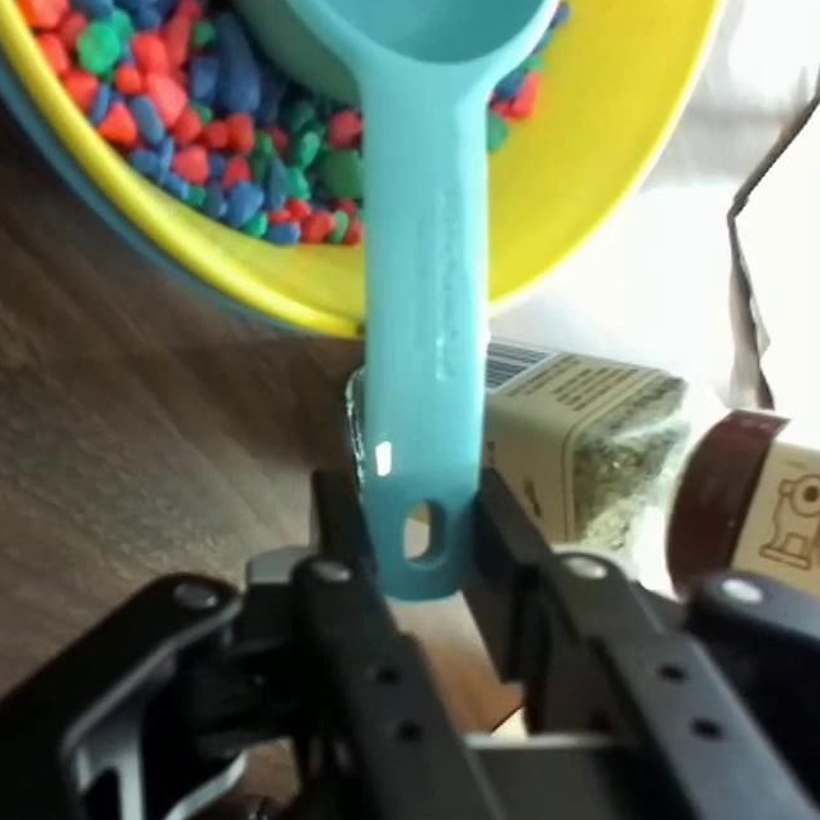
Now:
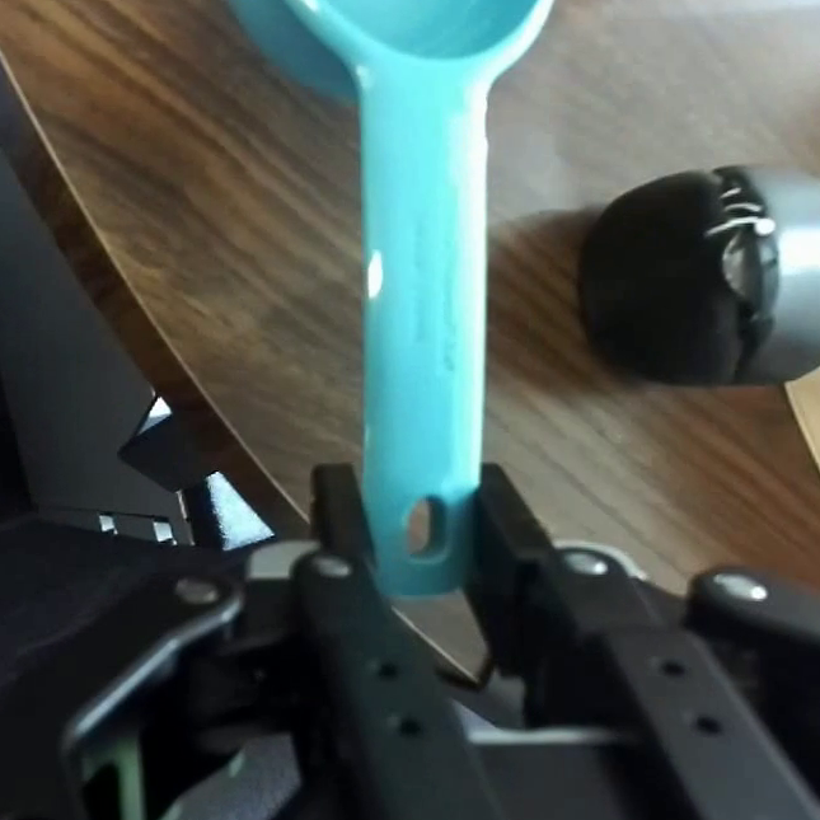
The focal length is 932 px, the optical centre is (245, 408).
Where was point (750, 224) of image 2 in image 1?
out of view
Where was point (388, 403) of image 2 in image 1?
moved
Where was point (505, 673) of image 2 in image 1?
on the gripper
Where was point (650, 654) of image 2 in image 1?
on the gripper
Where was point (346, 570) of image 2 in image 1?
on the gripper
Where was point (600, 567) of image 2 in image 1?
on the gripper
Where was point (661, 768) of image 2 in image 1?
on the gripper
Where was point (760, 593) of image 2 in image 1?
on the gripper
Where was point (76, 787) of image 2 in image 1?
on the gripper
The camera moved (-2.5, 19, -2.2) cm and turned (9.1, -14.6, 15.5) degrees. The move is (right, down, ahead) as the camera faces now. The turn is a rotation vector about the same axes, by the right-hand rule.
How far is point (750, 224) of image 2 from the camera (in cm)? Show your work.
In image 1: out of view, so can't triangulate
Estimated depth ≈ 20.0 cm
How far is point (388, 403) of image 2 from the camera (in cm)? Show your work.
In image 1: it moved, so can't triangulate
Estimated depth ≈ 15.4 cm
